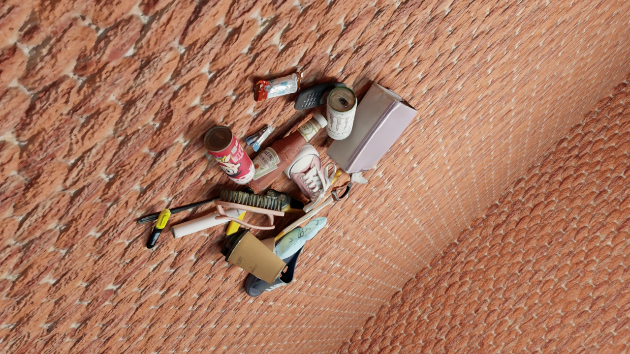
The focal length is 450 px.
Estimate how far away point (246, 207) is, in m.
0.896
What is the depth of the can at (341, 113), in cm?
92.1
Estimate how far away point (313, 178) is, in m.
0.998
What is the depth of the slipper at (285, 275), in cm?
129.0
